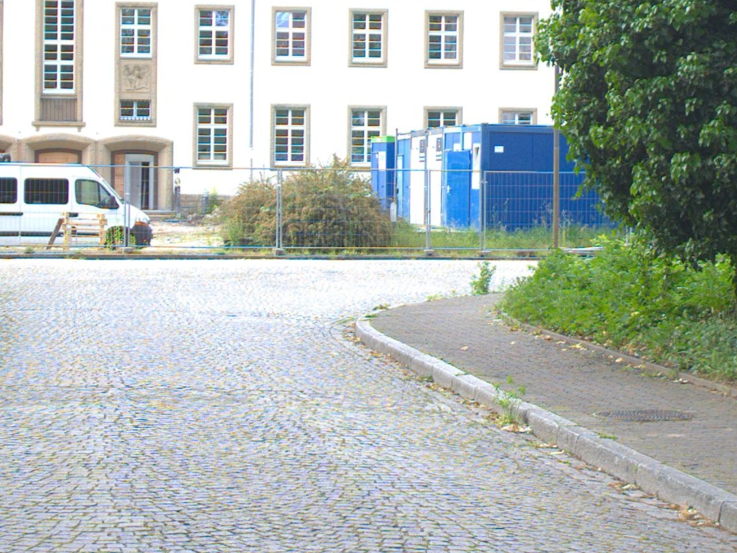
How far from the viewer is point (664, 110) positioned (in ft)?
62.3

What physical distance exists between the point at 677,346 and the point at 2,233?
3863 centimetres

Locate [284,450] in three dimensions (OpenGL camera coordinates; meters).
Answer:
(-0.51, -1.06, -13.66)

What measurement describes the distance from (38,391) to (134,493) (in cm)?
600

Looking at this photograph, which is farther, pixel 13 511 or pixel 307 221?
pixel 307 221

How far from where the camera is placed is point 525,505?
1140cm

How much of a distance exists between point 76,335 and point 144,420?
28.2ft

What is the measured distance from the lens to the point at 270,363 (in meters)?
20.3

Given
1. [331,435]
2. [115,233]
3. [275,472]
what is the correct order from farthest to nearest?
[115,233] > [331,435] > [275,472]

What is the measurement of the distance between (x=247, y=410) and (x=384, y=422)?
1.09 m

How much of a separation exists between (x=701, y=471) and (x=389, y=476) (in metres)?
1.85

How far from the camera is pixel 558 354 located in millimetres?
21241

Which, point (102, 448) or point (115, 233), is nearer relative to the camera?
point (102, 448)

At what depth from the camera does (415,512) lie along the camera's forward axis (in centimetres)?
1092

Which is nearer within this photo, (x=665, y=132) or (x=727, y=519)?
(x=727, y=519)

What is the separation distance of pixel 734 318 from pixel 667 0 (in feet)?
12.5

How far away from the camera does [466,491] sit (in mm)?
11940

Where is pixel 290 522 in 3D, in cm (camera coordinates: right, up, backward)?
(-37, -115, -1047)

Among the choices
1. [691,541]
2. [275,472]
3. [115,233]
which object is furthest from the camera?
[115,233]

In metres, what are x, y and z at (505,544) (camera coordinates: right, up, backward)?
(0.62, -1.21, -10.12)

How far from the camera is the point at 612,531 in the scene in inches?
424

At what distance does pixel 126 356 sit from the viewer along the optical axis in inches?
815

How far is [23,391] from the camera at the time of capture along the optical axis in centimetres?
1720
